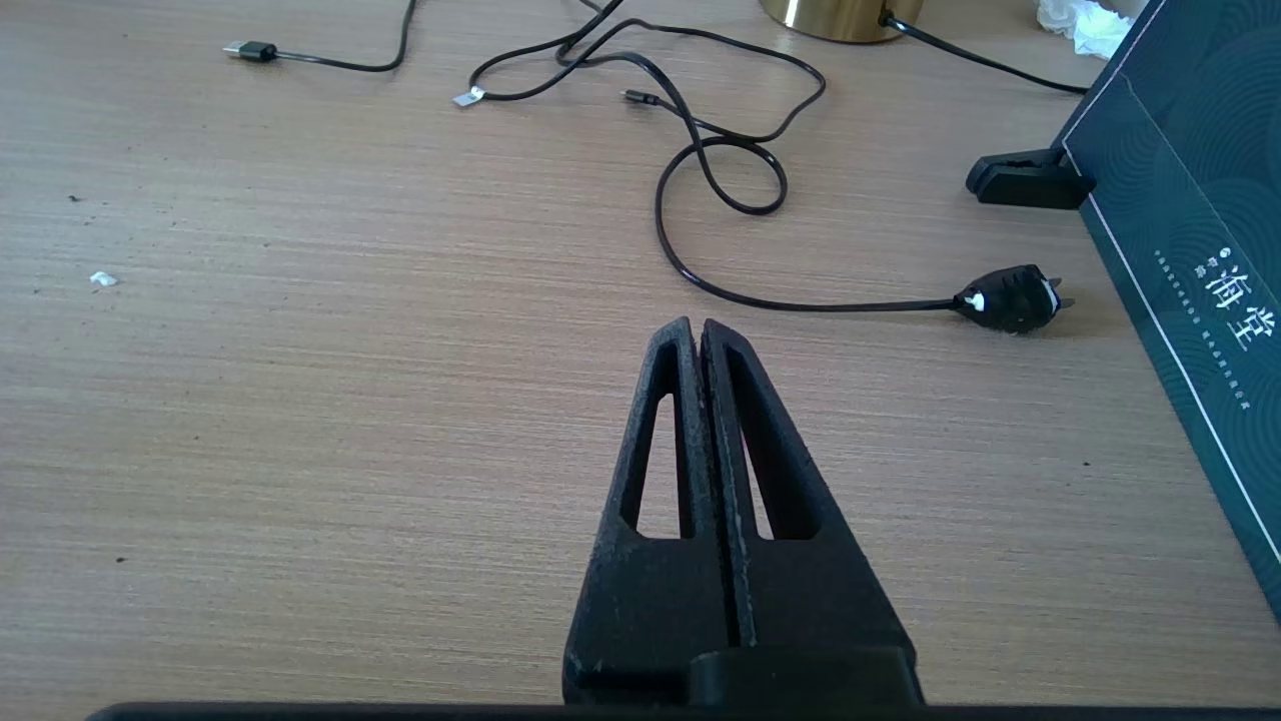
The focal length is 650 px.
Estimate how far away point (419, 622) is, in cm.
21.8
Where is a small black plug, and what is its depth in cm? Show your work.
Position in the image: (1012, 301)
Edge pixels: (969, 318), (1059, 282)
Size in the image = √((1059 − 969)² + (318 − 282)²) = 97 px
Actual size ≈ 4.6 cm
Distance = focal length × actual size / size in the image = 650 × 4.6 / 97 = 30.8 cm
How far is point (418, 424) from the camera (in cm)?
26.1
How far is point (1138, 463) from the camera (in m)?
0.27
